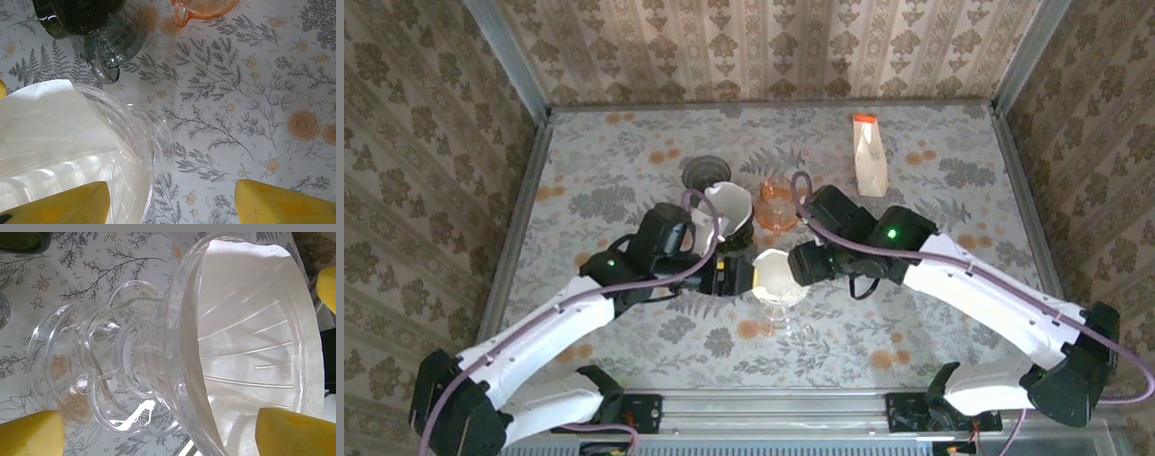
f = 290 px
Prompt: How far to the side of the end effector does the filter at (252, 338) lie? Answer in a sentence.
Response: Seen from the wrist camera, the filter at (252, 338) is offset from the fingertips by 5.5 cm right.

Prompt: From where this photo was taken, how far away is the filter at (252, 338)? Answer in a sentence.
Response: The camera is separated from the filter at (252, 338) by 16.9 cm.

